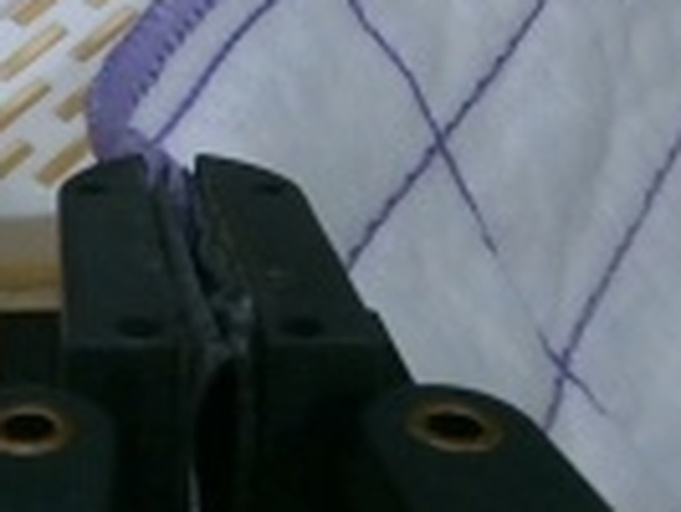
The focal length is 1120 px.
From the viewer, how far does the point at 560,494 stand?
69 mm

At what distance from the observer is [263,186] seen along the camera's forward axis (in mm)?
104

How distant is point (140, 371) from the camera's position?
0.08m

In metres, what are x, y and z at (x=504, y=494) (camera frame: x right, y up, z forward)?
(0.009, -0.013, 0.069)

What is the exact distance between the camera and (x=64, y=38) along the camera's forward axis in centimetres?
24.7

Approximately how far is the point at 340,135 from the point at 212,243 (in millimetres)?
66

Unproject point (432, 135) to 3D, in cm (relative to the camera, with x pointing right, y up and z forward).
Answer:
(1.3, 1.9, 17.9)

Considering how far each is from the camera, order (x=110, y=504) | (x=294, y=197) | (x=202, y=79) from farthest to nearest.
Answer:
(x=202, y=79) > (x=294, y=197) > (x=110, y=504)

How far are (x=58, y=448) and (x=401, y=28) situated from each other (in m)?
0.12

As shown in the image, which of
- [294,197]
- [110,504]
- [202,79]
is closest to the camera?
[110,504]

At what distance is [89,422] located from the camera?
70 mm

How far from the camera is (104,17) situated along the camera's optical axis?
0.829ft

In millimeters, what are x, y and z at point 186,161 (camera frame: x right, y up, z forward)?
(-18, 11, 126)

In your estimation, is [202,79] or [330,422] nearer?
[330,422]

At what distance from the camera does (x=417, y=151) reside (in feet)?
0.57

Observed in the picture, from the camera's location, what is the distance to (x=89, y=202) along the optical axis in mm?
97

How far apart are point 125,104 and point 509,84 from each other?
0.09 m

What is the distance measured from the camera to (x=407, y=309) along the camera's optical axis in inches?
6.67

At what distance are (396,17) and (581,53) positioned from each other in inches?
2.03

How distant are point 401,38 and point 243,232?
8.9 centimetres
